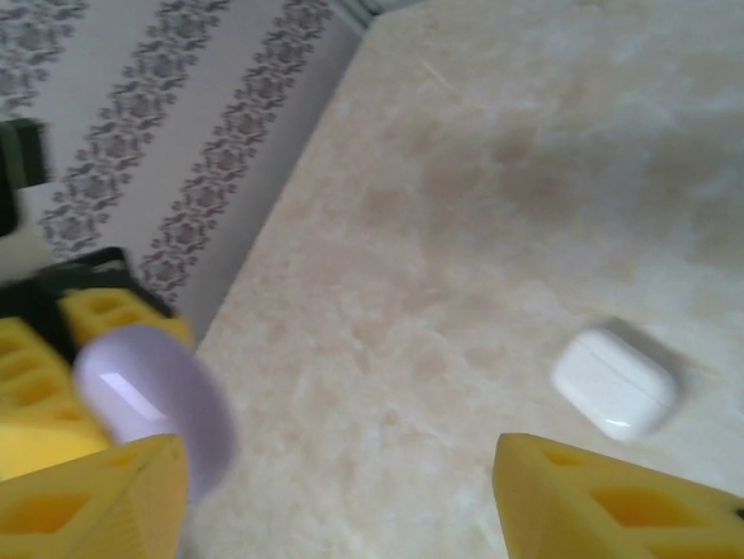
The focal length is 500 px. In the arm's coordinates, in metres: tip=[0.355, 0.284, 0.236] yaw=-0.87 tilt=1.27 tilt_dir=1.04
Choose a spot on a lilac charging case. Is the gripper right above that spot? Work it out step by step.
Lilac charging case: at (139, 379)
Where the gripper would land: below the image
Error right in the image ≈ -0.039 m
Error up in the image ≈ 0.021 m
Image right, in the arm's axes = (cos(yaw), sin(yaw)) = (cos(-0.87), sin(-0.87)) = (0.645, -0.764)
Image up, in the arm's axes = (-sin(yaw), cos(yaw)) = (0.764, 0.645)
Move = error right × image right + error up × image up = -0.039 × (0.645, -0.764) + 0.021 × (0.764, 0.645) = (-0.009, 0.043) m
Target = tip + move = (0.355, 0.284) + (-0.009, 0.043) = (0.346, 0.327) m
Length of the move = √((-0.009)² + 0.043²) = 0.044 m
Lined up (within 0.02 m)? 0.044 ≥ 0.02, so no
